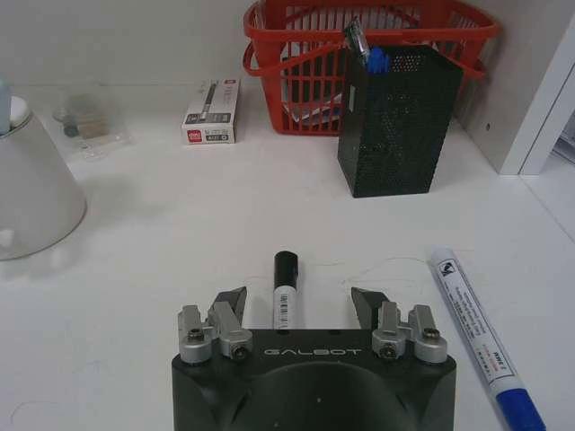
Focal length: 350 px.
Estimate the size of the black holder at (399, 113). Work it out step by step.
Physical size ≈ 12.9 cm
Edge pixels: (392, 194), (406, 46)
Size in the image = √((406 - 392)² + (194 - 46)²) = 149 px
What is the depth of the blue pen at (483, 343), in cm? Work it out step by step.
Physical size ≈ 1.6 cm
Edge pixels: (471, 350), (497, 336)
Size in the image = √((497 - 471)² + (350 - 336)²) = 30 px
Distance from the camera = focal length × physical size / size in the image = 350 × 1.6 / 30 = 18.7 cm
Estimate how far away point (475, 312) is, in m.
0.211
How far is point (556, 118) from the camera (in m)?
0.299
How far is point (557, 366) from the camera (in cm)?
19.8
